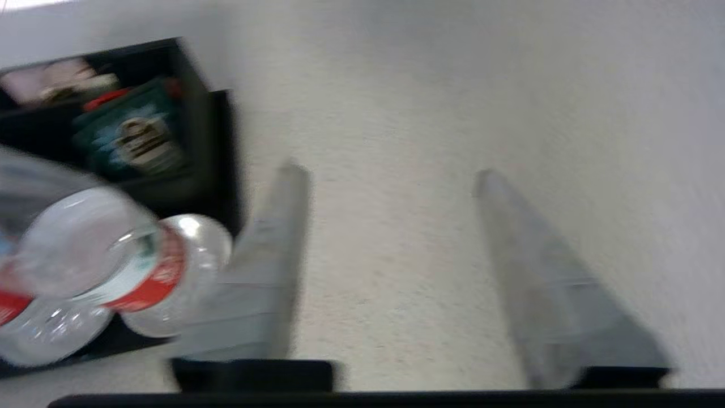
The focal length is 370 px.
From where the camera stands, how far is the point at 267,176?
0.367m

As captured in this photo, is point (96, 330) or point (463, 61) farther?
point (463, 61)

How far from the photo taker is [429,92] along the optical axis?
0.406 m

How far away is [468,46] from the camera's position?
43.3cm

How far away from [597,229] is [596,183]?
0.049 meters

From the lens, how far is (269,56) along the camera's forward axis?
1.415ft

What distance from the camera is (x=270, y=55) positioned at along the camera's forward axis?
431mm

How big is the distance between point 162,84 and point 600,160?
1.350 feet

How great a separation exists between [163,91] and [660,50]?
1.746 feet

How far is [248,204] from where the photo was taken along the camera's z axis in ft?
1.165

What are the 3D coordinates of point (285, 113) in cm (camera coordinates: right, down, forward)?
(-8.6, -10.1, 39.8)

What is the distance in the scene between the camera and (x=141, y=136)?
309 millimetres

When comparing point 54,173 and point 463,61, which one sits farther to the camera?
point 463,61

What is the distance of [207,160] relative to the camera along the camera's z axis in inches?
12.48

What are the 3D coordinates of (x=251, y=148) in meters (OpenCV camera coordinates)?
(-0.118, -0.060, 0.381)

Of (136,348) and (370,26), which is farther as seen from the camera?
(370,26)

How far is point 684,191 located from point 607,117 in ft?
0.331

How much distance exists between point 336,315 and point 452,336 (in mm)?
99

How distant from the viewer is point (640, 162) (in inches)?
14.07

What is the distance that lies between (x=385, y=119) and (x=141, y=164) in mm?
238

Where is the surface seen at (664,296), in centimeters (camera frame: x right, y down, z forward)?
(25.0, 7.5, 30.0)
